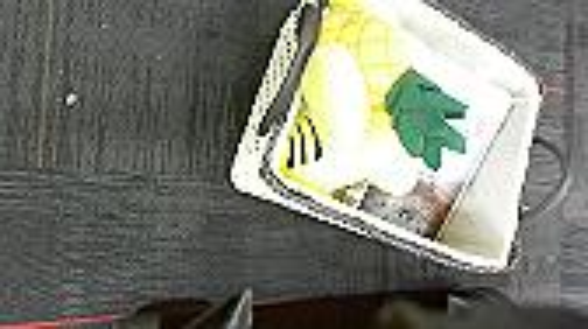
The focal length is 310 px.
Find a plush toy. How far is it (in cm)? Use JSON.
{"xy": [372, 134], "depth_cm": 34.3}
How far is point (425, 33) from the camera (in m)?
0.429
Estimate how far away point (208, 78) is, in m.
0.469
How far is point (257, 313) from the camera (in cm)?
49.4
